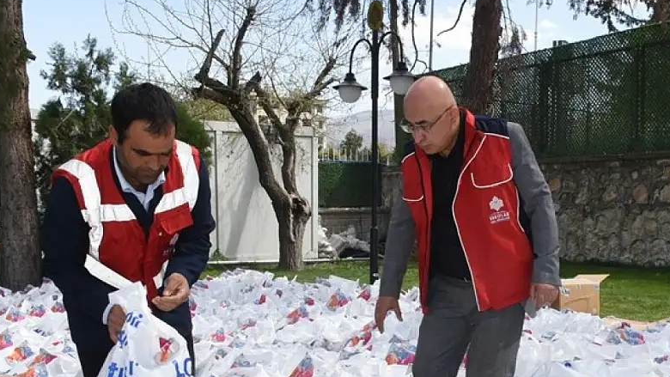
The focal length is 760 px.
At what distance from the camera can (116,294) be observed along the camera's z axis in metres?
2.34

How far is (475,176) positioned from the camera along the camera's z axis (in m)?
2.69

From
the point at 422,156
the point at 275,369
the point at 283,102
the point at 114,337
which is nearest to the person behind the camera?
the point at 114,337

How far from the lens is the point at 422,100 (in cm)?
264

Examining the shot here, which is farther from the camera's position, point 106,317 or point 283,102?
point 283,102

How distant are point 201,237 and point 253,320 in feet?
10.5

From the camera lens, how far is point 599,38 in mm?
11738

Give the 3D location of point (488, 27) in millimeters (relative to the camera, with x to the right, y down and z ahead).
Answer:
(1740, -1831, 8576)

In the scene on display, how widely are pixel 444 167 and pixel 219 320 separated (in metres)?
3.35

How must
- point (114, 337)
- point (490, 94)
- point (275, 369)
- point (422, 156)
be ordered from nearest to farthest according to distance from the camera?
point (114, 337)
point (422, 156)
point (275, 369)
point (490, 94)

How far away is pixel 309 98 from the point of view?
46.0 ft

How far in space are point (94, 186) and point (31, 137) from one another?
7215 millimetres

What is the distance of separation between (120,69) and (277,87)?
4004 mm

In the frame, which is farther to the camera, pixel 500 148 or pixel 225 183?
pixel 225 183

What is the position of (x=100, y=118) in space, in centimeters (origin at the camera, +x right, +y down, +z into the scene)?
(-317, -95, 1052)

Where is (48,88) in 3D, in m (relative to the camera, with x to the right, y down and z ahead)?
(-3.88, -1.35, 10.63)

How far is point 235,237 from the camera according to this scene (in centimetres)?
1474

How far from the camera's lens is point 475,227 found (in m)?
2.69

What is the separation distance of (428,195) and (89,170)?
117 centimetres

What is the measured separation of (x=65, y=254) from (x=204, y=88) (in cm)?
995

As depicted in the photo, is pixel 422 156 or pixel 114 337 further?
pixel 422 156

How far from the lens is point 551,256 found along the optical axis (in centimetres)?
267

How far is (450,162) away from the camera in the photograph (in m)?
2.79
